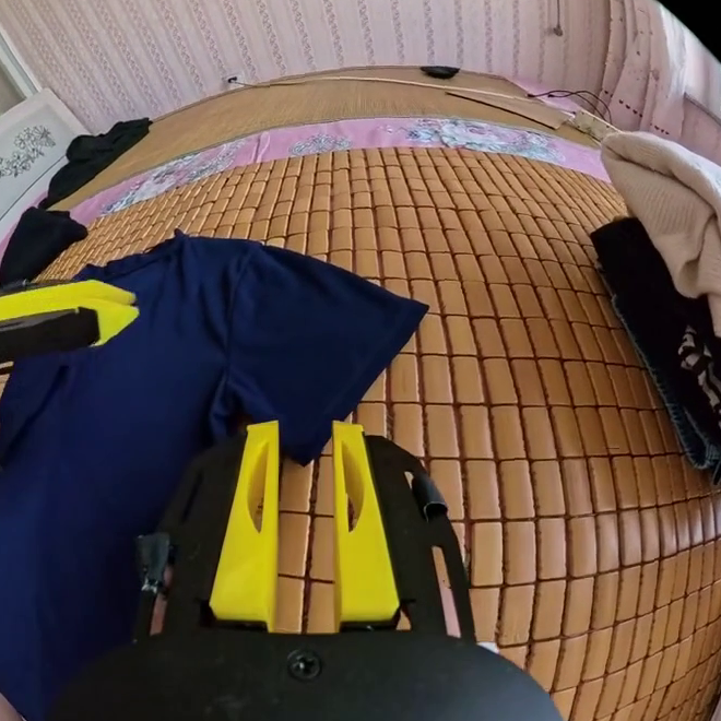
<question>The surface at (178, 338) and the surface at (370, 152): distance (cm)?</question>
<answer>About 38.9cm</answer>
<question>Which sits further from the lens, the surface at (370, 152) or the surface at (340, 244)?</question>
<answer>The surface at (370, 152)</answer>
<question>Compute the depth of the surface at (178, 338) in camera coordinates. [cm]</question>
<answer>About 24.6cm</answer>
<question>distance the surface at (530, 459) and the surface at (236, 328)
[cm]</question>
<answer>About 24.5cm</answer>
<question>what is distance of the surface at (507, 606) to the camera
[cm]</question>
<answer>About 13.5cm</answer>
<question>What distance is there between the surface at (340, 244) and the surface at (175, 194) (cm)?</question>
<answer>About 36.2cm</answer>
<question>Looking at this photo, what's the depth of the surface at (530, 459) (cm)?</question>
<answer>About 18.4cm</answer>
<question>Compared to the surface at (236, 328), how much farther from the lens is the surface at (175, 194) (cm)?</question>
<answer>About 18.5cm</answer>
